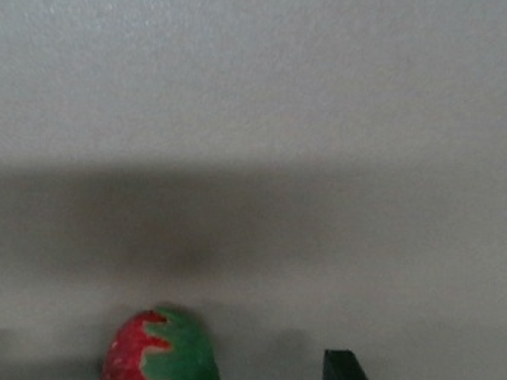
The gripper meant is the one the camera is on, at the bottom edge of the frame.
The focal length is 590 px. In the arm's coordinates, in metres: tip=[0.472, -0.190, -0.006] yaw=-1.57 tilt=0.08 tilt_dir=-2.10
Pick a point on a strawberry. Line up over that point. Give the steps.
Strawberry: pixel (161, 377)
Spot straight below the gripper: (151, 363)
Gap right in the picture ≈ 0.002 m
Gap up in the picture ≈ 0.007 m, ignoring height (the point only appears below the landing spot because of the viewpoint)
Picture right, in the arm's axes = (cos(yaw), sin(yaw)) = (cos(-1.57), sin(-1.57)) = (0.001, -1.000)
Picture up, in the arm's axes = (-sin(yaw), cos(yaw)) = (1.000, 0.001)
Move = gap right × picture right + gap up × picture up = 0.002 × (0.001, -1.000) + 0.007 × (1.000, 0.001) = (0.007, -0.002) m
Goal = tip + move = (0.472, -0.190) + (0.007, -0.002) = (0.479, -0.192) m
Length of the move = √(0.007² + (-0.002)²) = 0.007 m
Lined up before the move (within 0.02 m)? 0.007 < 0.02, so yes
